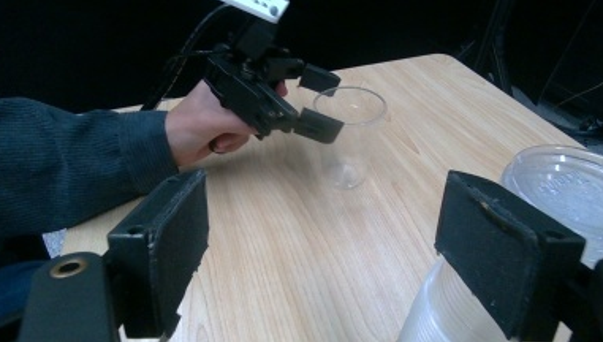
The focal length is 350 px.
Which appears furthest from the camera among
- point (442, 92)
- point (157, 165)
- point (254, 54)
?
point (442, 92)

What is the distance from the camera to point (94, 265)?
0.064m

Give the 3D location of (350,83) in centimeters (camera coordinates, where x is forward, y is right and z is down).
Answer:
(55.4, 7.8, -14.0)

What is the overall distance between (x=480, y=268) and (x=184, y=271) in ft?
0.238

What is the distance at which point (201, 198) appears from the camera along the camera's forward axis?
0.096m

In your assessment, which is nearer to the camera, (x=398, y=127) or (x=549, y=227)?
(x=549, y=227)

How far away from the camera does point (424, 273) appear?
12.03 inches

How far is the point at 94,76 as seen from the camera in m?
0.961

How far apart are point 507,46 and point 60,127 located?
5.063ft

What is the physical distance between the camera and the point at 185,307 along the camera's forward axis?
0.923ft

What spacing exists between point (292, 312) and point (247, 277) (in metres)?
0.051

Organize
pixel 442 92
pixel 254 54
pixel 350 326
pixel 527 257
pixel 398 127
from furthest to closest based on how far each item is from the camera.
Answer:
pixel 442 92, pixel 398 127, pixel 254 54, pixel 350 326, pixel 527 257

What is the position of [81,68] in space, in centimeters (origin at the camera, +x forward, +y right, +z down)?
(93.3, -61.2, -28.4)

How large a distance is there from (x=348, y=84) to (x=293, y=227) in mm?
295

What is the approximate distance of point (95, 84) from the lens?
3.202 ft

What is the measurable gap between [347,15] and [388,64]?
24.07 inches

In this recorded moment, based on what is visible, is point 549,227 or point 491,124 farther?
point 491,124

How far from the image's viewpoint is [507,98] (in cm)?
51.2

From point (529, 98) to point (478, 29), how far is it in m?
0.342

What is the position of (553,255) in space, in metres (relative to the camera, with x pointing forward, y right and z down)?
(0.067, 0.048, 0.016)

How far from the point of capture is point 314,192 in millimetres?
378

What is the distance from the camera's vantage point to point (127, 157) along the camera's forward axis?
333 mm

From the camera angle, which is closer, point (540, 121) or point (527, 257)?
point (527, 257)
